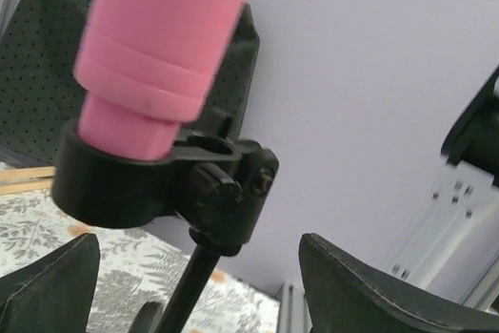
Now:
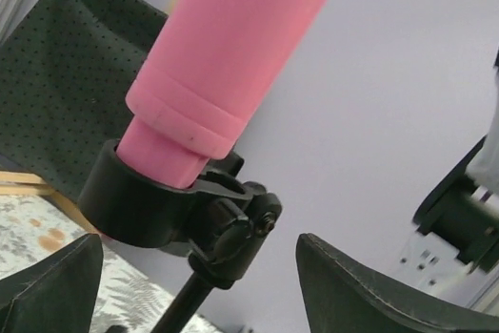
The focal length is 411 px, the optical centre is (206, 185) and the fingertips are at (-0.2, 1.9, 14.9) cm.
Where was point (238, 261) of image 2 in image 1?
[240, 226]
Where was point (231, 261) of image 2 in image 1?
[230, 227]
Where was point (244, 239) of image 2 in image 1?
[235, 203]
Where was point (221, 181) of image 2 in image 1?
[204, 144]
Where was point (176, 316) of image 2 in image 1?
[186, 293]
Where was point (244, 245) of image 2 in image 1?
[238, 209]
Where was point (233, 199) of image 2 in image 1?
[217, 162]
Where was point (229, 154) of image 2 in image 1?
[204, 114]
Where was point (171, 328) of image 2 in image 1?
[182, 302]
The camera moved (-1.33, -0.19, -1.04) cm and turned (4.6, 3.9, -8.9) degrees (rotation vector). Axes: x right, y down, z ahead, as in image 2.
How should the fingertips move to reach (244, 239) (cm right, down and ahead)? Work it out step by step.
Same point in image 1: (235, 203)
Lens distortion: small
Corrected for the turn = (235, 203) rotated by (-4.6, -3.9, 8.9) degrees = (201, 238)
Disparity in x = 201 - 244 = -43 px
Pixels from centre = 201 - 206 = -5 px
Depth = (focal length · move right - pixels from centre · move ahead) / disparity = (411 · (-1.33) - (-5) · (-1.04)) / (-43) = (-546.63 - 5.2) / (-43) = -551.83 / (-43) = 12.8 cm
Right of the camera = (x - centre x) · depth / focal length = (244 - 206) · 12.8 / 411 = 1.2 cm
Down from the camera = (y - centre y) · depth / focal length = (239 - 185) · 12.8 / 411 = 1.7 cm
Offset = (right, down, depth) - fingertips = (1.2, 1.7, 12.8) - (-0.2, 1.9, 14.9) = (1.4, -0.2, -2.1) cm
Between the fingers? maybe
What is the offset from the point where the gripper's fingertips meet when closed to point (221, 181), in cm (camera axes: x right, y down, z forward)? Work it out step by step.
Same point in image 1: (204, 144)
Lens distortion: small
Corrected for the turn = (204, 144) rotated by (-4.6, -3.9, 8.9) degrees = (180, 175)
Disparity in x = 180 - 221 = -41 px
Pixels from centre = 180 - 206 = -26 px
Depth = (focal length · move right - pixels from centre · move ahead) / disparity = (411 · (-1.33) - (-26) · (-1.04)) / (-41) = (-546.63 - 27.04) / (-41) = -573.67 / (-41) = 14.0 cm
Right of the camera = (x - centre x) · depth / focal length = (221 - 206) · 14.0 / 411 = 0.5 cm
Down from the camera = (y - centre y) · depth / focal length = (181 - 185) · 14.0 / 411 = -0.1 cm
Offset = (right, down, depth) - fingertips = (0.5, -0.1, 14.0) - (-0.2, 1.9, 14.9) = (0.7, -2.0, -0.9) cm
Between the fingers? no
